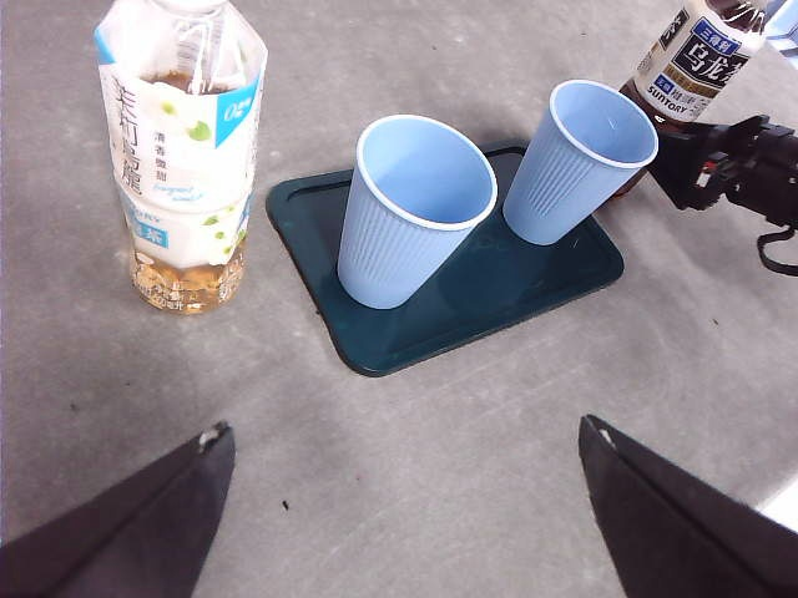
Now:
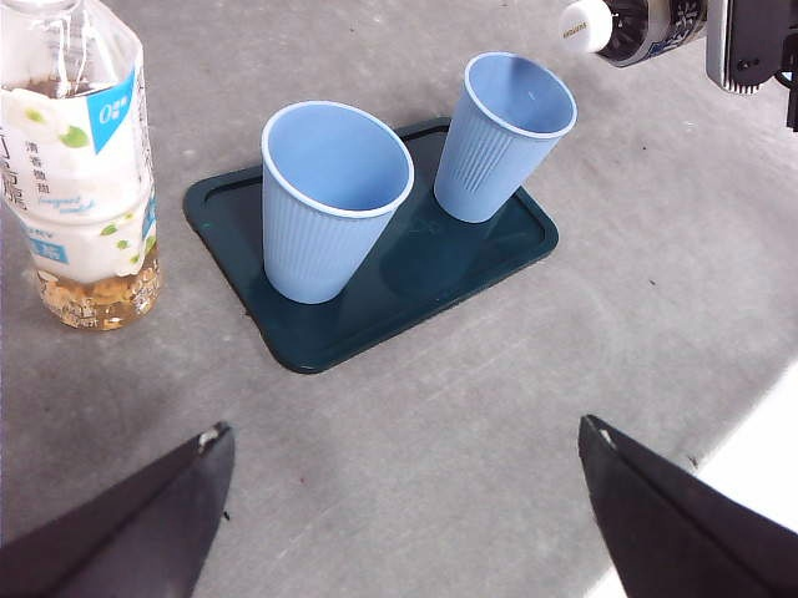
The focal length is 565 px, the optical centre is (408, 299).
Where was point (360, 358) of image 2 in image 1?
[421, 366]
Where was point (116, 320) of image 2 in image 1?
[197, 306]
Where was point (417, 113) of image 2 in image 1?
[491, 134]
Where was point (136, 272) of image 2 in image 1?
[226, 262]
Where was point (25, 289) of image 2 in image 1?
[116, 269]
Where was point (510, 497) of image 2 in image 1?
[559, 522]
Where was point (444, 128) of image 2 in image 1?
[516, 150]
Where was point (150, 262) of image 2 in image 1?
[237, 254]
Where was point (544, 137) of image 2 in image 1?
[624, 167]
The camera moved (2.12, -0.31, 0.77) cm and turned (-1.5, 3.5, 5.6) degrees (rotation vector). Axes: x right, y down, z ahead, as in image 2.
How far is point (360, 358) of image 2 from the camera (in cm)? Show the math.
Match in image 1: (421, 366)
Lens distortion: small
Without the rotation = (421, 366) rotated by (1.5, -3.5, -5.6) degrees = (392, 351)
Parallax in x = 392 - 360 = 32 px
Pixels from centre = 392 - 408 = -16 px
Depth = (focal length * move right - pixels from centre * move ahead) / parallax = (565 * 2.12 - (-16) * 0.77) / 32 = (1197.8 - (-12.32)) / 32 = 1210.12 / 32 = 37.8 cm
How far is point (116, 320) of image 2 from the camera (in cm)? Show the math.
Match in image 1: (197, 306)
Lens distortion: small
Without the rotation = (197, 306) rotated by (1.5, -3.5, -5.6) degrees = (158, 314)
Parallax in x = 158 - 116 = 42 px
Pixels from centre = 158 - 408 = -250 px
Depth = (focal length * move right - pixels from centre * move ahead) / parallax = (565 * 2.12 - (-250) * 0.77) / 42 = (1197.8 - (-192.5)) / 42 = 1390.3 / 42 = 33.1 cm
